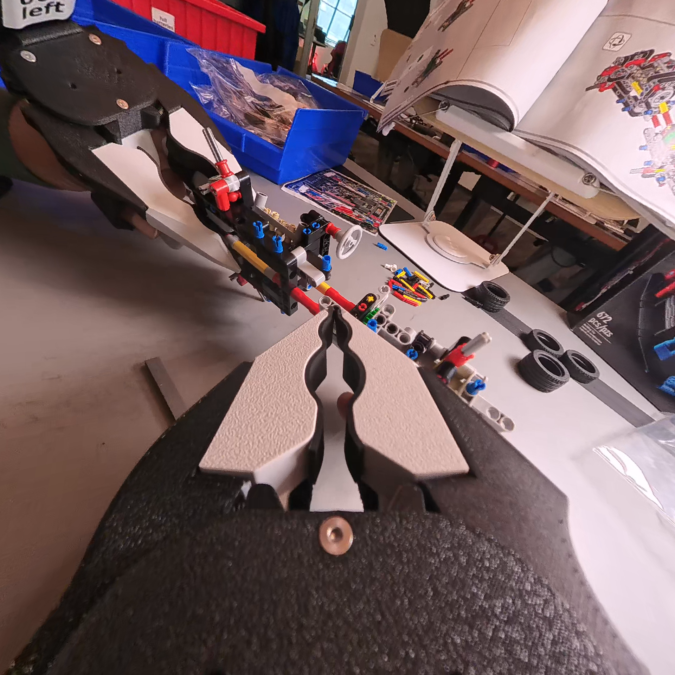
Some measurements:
pixel (x=271, y=218) z-depth: 7 inches
proximity winner pixel (x=68, y=76) vs pixel (x=350, y=323): pixel (x=350, y=323)
Euclidean distance pixel (x=482, y=267) to pixel (x=95, y=2): 30 inches
pixel (x=572, y=126) distance to camera: 12 inches
pixel (x=95, y=2) depth: 18 inches
Distance (pixel (x=572, y=126), pixel (x=68, y=76)): 17 inches
pixel (x=482, y=267) distance from lens: 19 inches
lens-to-pixel (x=199, y=452) distance: 3 inches
